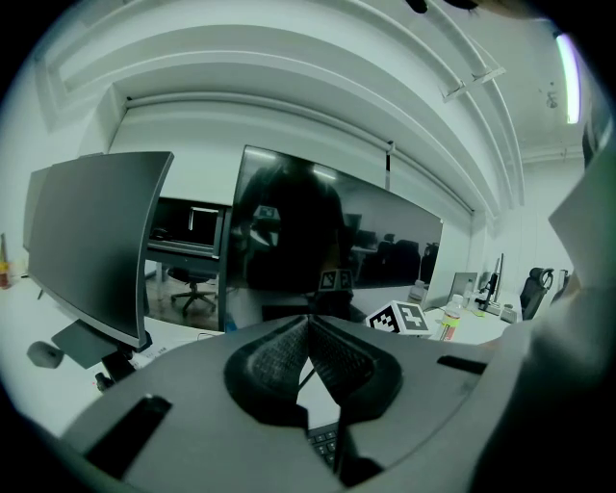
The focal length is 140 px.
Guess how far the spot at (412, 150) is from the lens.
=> The depth is 81.0 cm.
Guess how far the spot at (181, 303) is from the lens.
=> The depth is 62.8 cm.
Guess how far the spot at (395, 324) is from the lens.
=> The depth is 18.4 cm.
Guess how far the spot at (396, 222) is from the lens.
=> The depth is 33.4 cm.
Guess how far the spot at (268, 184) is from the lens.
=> The depth is 23.1 cm.
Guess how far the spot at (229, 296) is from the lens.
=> The depth is 23.6 cm.
